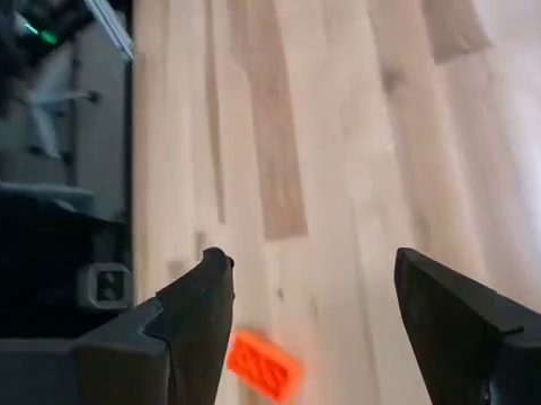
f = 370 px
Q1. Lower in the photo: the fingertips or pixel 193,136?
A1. the fingertips

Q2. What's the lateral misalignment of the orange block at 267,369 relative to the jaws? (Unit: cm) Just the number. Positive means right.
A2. -1.9

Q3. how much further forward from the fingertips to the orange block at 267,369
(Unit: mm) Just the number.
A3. 139

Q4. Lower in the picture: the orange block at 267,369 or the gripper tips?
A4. the orange block at 267,369

